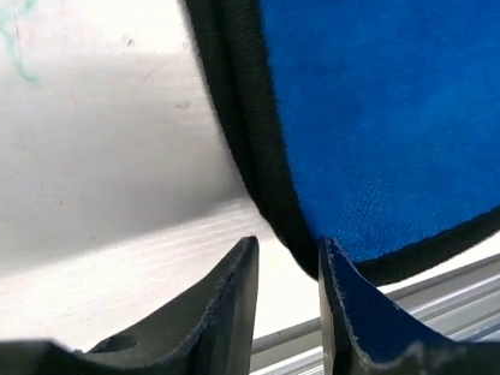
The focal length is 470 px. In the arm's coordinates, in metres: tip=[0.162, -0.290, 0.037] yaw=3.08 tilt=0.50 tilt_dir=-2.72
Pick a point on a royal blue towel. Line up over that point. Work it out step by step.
Royal blue towel: at (445, 71)
Spot straight below the gripper: (270, 212)
Gap right in the image ≈ 0.070 m
Gap up in the image ≈ 0.038 m
Image right, in the arm's axes = (cos(yaw), sin(yaw)) = (cos(3.08), sin(3.08)) = (-0.998, 0.062)
Image up, in the arm's axes = (-sin(yaw), cos(yaw)) = (-0.062, -0.998)
Move = gap right · image right + gap up · image up = 0.070 · (-0.998, 0.062) + 0.038 · (-0.062, -0.998) = (-0.072, -0.034) m
Goal = tip + move = (0.162, -0.290) + (-0.072, -0.034) = (0.090, -0.324) m
Distance to move = √((-0.072)² + (-0.034)²) = 0.080 m
Lined up before moving (within 0.02 m)? 0.080 ≥ 0.02, so no
